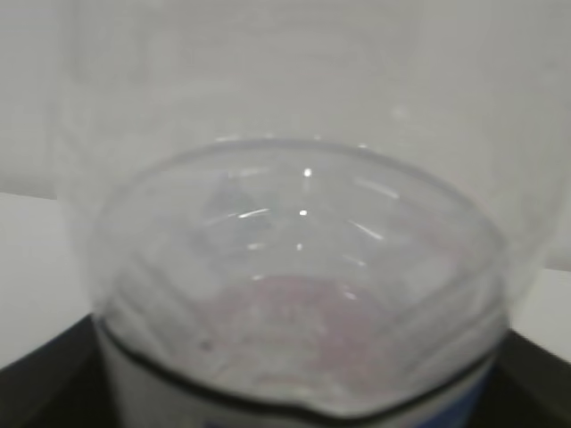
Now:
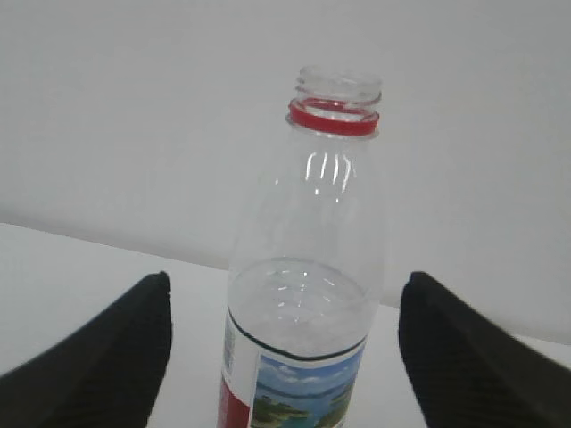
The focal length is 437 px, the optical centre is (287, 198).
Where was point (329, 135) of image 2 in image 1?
moved
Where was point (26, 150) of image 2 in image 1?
out of view
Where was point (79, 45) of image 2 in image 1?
out of view
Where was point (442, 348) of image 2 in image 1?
on the gripper
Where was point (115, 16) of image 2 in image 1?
out of view
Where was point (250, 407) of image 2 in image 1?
out of view
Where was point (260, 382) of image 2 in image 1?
out of view
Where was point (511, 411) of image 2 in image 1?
on the gripper
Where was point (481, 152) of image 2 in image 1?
out of view
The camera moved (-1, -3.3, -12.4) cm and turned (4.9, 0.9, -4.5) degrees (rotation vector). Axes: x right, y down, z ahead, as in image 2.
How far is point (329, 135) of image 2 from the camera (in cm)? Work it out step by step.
Match in image 1: it moved, so can't triangulate
Depth ~ 14.3 cm
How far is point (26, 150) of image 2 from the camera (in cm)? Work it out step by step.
Match in image 1: out of view, so can't triangulate
Depth ~ 41.8 cm
